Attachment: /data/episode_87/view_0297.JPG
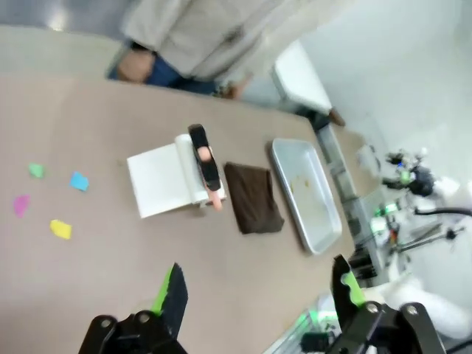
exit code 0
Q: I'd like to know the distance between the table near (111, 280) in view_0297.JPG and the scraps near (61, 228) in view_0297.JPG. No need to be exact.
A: Approximately 10 cm
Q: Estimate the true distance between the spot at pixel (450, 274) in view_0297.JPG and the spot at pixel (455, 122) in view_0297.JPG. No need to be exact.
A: Approximately 208 cm
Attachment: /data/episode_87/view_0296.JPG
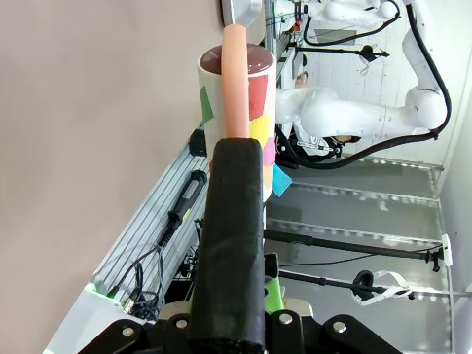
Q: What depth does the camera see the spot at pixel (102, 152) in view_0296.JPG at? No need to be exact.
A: Approximately 40 cm
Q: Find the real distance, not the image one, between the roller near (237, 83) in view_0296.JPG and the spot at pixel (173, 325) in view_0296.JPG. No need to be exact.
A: Approximately 9 cm
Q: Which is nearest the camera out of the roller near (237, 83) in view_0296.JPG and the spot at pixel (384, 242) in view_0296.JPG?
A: The roller near (237, 83) in view_0296.JPG
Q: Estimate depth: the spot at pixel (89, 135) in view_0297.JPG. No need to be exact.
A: Approximately 38 cm
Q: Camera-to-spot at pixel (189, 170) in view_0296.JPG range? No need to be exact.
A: Approximately 102 cm
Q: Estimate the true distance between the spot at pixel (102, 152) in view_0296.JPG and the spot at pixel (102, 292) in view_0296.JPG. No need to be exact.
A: Approximately 36 cm
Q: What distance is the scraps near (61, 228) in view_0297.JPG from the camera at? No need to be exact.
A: Approximately 30 cm
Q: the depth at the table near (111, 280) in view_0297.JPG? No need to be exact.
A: Approximately 33 cm
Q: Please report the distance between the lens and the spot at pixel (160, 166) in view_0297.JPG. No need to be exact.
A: Approximately 42 cm
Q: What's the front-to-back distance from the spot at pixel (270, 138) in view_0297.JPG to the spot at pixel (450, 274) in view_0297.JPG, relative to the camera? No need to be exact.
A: Approximately 190 cm
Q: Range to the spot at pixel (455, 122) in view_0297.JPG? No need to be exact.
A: Approximately 265 cm
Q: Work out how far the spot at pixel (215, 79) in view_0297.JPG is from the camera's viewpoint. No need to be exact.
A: Approximately 71 cm
